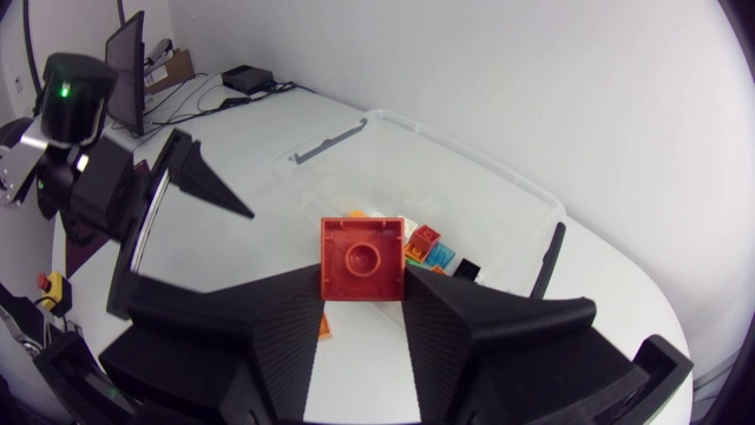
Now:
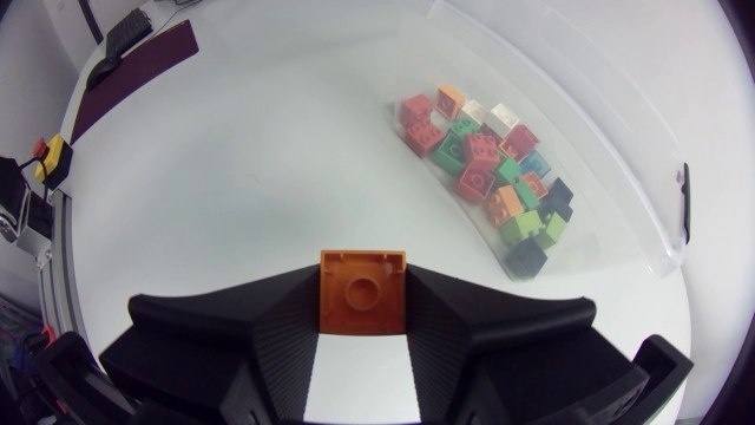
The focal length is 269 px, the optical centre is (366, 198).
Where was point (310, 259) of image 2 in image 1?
hidden
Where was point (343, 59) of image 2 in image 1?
[275, 200]
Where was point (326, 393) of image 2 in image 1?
out of view
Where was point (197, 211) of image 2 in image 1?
hidden
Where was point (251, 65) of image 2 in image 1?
[205, 215]
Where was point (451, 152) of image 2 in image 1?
hidden
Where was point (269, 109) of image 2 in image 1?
[226, 256]
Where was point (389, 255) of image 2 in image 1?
on the gripper
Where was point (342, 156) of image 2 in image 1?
hidden
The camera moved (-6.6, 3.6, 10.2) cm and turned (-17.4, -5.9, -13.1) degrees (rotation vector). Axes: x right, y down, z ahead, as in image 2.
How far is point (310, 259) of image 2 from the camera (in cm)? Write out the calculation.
Same point in image 1: hidden, so can't triangulate
Estimated depth ~ 23.3 cm
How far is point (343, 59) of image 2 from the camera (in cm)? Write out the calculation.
Same point in image 1: (275, 200)
Lens distortion: too large to triangulate
Estimated depth ~ 36.6 cm
